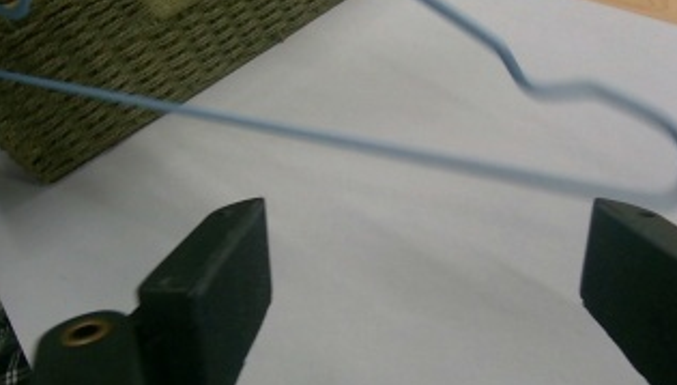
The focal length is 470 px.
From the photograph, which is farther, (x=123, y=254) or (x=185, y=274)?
(x=123, y=254)

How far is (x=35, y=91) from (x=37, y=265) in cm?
12.7

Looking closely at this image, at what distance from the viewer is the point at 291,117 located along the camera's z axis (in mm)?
387

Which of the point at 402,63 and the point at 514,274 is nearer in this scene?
the point at 514,274

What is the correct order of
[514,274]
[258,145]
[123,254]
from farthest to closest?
[258,145] > [123,254] > [514,274]

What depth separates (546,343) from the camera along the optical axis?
228mm

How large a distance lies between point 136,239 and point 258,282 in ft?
0.90

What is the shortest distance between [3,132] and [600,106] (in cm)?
43.4

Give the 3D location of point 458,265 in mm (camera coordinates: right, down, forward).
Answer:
(71, 43, 267)

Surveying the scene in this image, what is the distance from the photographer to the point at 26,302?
326 mm

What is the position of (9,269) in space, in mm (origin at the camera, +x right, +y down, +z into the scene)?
(-229, 55, 348)

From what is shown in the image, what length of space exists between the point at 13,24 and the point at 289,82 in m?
0.19

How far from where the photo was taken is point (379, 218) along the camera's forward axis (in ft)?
0.99

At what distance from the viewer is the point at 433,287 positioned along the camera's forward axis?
0.26m

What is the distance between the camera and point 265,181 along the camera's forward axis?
34.8cm

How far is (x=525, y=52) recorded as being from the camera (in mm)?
374

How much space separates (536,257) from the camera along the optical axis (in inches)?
10.19
